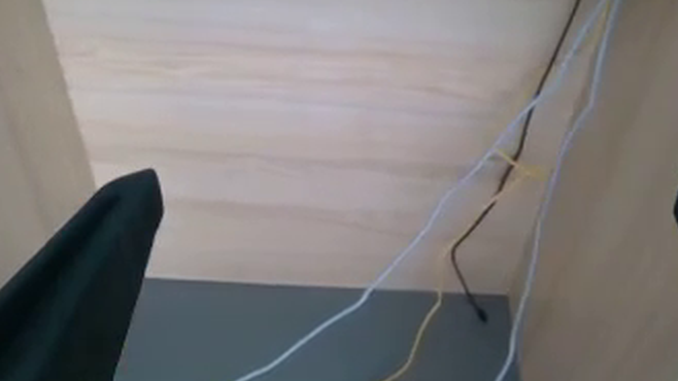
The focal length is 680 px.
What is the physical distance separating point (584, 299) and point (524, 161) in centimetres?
24.0

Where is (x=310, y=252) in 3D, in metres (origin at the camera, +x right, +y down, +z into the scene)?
(-0.050, 0.113, 1.221)

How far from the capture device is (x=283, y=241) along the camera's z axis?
3.961ft

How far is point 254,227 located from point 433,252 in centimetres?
31.1

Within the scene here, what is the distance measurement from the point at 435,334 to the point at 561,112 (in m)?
0.456

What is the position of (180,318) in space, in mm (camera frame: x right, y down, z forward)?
(-276, 227, 1220)

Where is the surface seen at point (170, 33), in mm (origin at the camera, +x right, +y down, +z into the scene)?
(-222, -204, 938)

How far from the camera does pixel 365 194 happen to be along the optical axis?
3.665 feet

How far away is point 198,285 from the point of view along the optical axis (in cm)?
126.9

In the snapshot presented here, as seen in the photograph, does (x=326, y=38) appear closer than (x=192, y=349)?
Yes

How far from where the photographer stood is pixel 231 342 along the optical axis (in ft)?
3.906

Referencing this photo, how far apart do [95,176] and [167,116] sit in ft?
0.623

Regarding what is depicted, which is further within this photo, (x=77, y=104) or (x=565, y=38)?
(x=77, y=104)

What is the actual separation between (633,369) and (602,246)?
0.538ft

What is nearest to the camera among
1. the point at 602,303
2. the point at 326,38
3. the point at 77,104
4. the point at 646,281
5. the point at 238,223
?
the point at 646,281

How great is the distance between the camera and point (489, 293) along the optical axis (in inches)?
49.75

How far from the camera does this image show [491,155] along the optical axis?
1039mm

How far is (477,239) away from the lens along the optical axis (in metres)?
1.169

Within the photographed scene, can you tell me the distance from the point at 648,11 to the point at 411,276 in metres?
0.631

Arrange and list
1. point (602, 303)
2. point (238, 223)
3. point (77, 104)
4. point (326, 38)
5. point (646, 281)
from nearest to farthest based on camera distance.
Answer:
point (646, 281), point (602, 303), point (326, 38), point (77, 104), point (238, 223)

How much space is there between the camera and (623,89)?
823 mm

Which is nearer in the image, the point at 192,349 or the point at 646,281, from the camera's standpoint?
the point at 646,281

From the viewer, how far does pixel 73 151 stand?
103.3 cm
